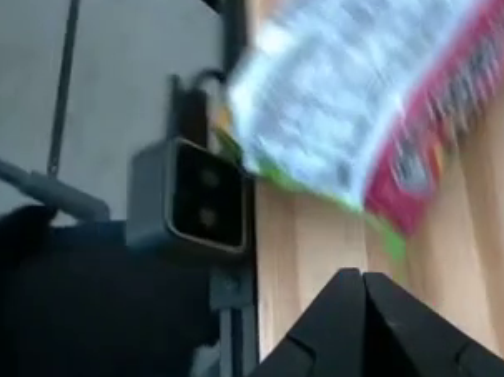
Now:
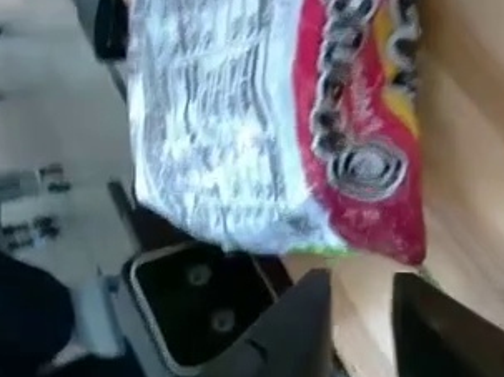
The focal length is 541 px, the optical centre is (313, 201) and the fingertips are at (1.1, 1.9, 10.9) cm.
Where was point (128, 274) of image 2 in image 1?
[166, 147]
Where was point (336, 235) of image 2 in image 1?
[362, 199]
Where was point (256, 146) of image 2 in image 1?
[357, 121]
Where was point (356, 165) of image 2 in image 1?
[410, 169]
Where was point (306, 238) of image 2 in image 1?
[343, 191]
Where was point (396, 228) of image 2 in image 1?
[404, 215]
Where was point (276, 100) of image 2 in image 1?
[390, 107]
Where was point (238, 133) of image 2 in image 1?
[351, 107]
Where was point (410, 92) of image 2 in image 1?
[447, 154]
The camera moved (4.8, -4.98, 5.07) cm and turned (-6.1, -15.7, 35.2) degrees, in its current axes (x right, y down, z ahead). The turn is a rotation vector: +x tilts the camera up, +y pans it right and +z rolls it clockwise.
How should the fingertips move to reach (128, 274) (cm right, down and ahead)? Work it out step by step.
In image 1: (166, 147)
Lens distortion: small
Without the rotation = (166, 147) rotated by (6.1, 15.7, -35.2) degrees = (287, 143)
Parallax in x = 287 - 128 = 159 px
Pixels from centre = 287 - 313 = -26 px
Depth = (focal length * move right - pixels from centre * move ahead) / parallax = (541 * 4.8 - (-26) * 5.07) / 159 = (2596.8 - (-131.82)) / 159 = 2728.62 / 159 = 17.2 cm
Right of the camera = (x - centre x) * depth / focal length = (128 - 313) * 17.2 / 541 = -5.9 cm
Down from the camera = (y - centre y) * depth / focal length = (274 - 201) * 17.2 / 541 = 2.3 cm
Offset = (right, down, depth) - fingertips = (-5.9, 2.3, 17.2) - (1.1, 1.9, 10.9) = (-7.0, 0.4, 6.3) cm
Between the fingers? no
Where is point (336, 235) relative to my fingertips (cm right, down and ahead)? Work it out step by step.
In image 1: (362, 199)
Lens distortion: small
Without the rotation = (362, 199) rotated by (6.1, 15.7, -35.2) degrees = (482, 66)
Parallax in y = 66 - 235 = -169 px
Pixels from centre = 66 - 201 = -135 px
Depth = (focal length * move down - pixels from centre * move ahead) / parallax = (541 * (-4.98) - (-135) * 5.07) / (-169) = (-2694.18 - (-684.45)) / (-169) = -2009.73 / (-169) = 11.9 cm
Right of the camera = (x - centre x) * depth / focal length = (336 - 313) * 11.9 / 541 = 0.5 cm
Down from the camera = (y - centre y) * depth / focal length = (235 - 201) * 11.9 / 541 = 0.7 cm
Offset = (right, down, depth) - fingertips = (0.5, 0.7, 11.9) - (1.1, 1.9, 10.9) = (-0.6, -1.2, 1.0) cm
Between the fingers? maybe
